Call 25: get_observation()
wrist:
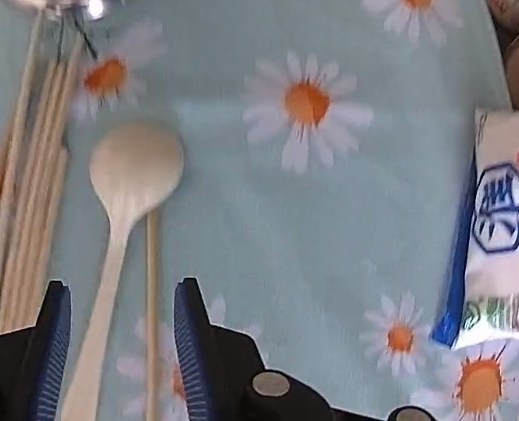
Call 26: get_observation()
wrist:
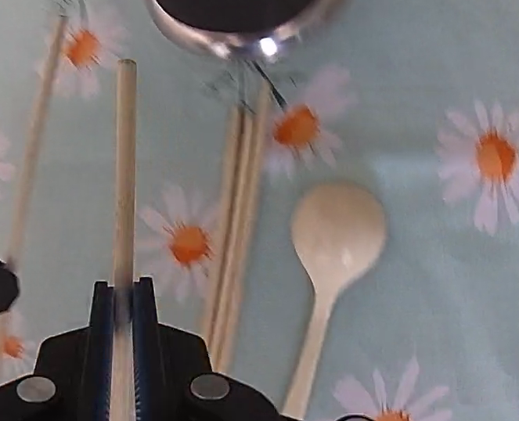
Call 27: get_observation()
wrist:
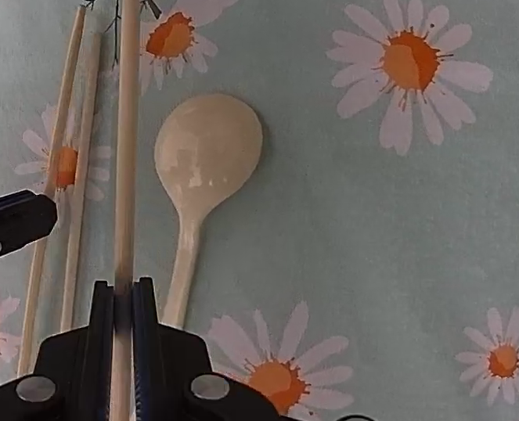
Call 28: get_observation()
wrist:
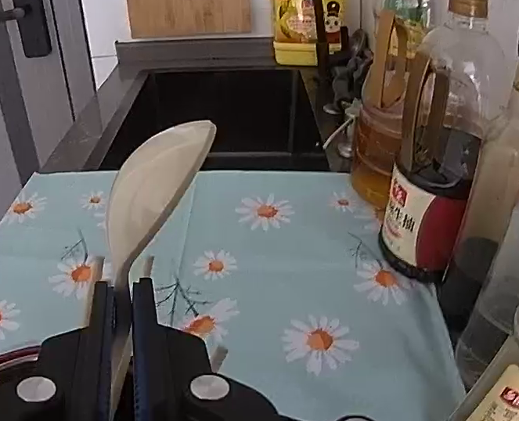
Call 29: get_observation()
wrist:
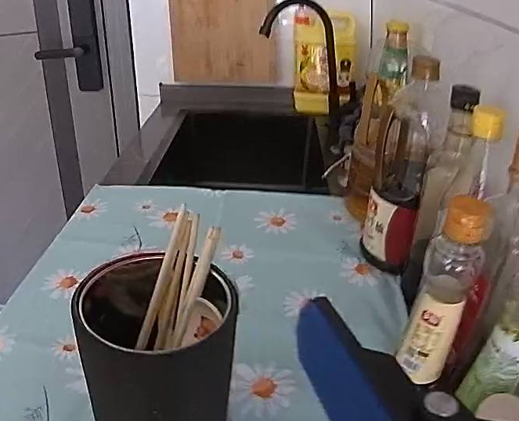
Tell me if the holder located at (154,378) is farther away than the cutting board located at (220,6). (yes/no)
no
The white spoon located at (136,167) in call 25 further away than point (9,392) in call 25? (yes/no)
yes
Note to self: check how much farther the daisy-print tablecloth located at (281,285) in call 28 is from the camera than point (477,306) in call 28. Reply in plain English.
by 99 mm
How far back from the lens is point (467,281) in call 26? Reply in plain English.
206 mm, roughly.
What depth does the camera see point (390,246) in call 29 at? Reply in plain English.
Point (390,246) in call 29 sits about 585 mm away.
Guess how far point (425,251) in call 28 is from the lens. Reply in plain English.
It's 424 mm away.
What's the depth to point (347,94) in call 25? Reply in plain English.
229 mm.
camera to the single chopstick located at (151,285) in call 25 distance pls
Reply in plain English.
Estimated at 205 mm.
